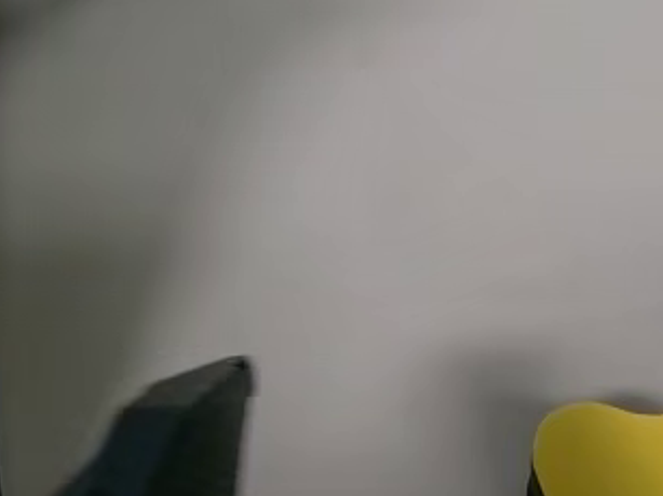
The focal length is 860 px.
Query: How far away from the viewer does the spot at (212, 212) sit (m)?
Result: 0.172 m.
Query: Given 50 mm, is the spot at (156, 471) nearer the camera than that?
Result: No.
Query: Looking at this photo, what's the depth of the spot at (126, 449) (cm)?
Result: 7.5 cm.
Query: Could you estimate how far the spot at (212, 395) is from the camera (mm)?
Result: 88 mm.
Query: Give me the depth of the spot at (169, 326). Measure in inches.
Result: 6.6 in.
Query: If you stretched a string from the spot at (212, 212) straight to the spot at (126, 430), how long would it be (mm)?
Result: 98 mm.
